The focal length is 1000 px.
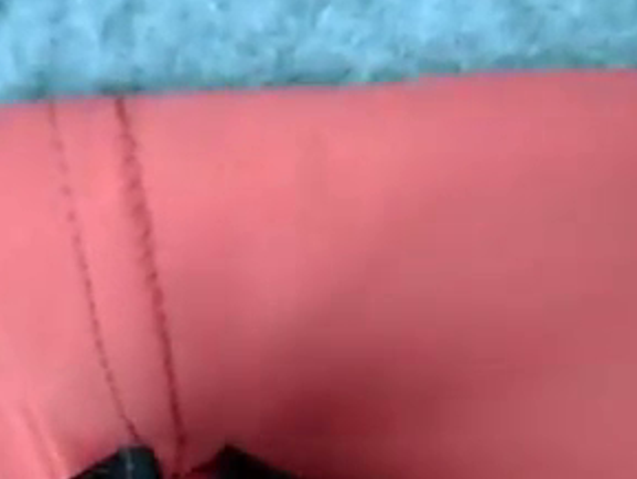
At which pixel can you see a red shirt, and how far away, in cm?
(468, 288), 11.4 cm

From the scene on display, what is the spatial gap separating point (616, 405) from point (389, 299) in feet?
0.10

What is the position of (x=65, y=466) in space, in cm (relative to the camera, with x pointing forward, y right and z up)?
(11.7, -3.1, -2.7)

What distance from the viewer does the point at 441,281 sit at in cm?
11.3

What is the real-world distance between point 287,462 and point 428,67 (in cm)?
4.9

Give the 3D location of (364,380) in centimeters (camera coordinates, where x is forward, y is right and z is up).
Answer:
(11.7, 0.5, -1.6)

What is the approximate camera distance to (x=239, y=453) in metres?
0.12

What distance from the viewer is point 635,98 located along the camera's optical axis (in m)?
0.11

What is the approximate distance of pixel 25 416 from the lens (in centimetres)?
11.4

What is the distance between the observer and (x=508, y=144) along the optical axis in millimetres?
109

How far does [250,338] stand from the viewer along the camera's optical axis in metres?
0.11

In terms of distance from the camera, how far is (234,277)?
0.11 m

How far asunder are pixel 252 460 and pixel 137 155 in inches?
1.56

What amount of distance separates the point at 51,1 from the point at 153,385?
0.143 feet

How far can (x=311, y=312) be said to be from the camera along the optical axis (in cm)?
11.3
